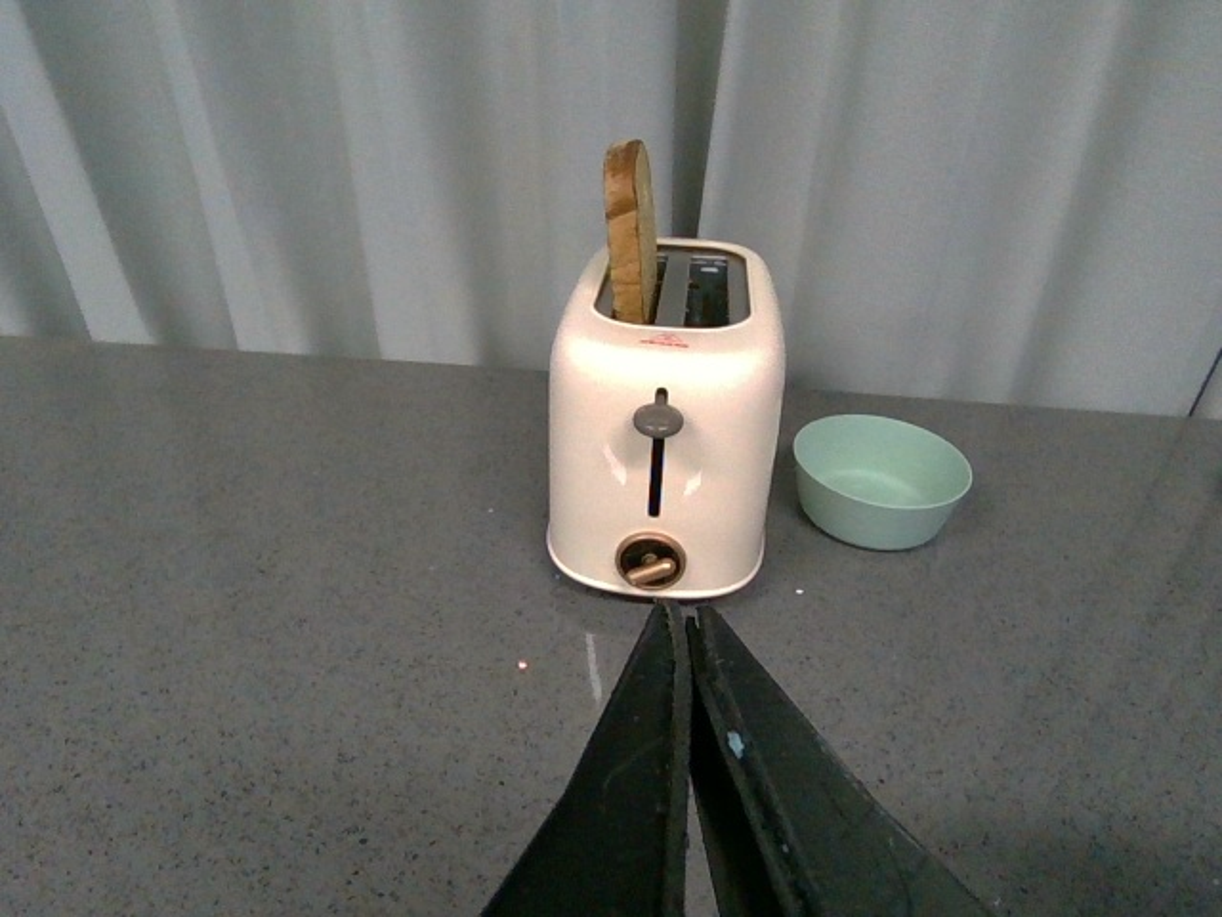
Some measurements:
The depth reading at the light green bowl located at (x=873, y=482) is 574 millimeters.
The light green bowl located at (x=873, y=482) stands 48 millimeters high.
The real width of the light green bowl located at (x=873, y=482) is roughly 114 millimeters.
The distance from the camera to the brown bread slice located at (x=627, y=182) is 404 millimeters.
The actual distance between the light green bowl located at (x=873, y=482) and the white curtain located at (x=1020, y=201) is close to 271 millimeters.
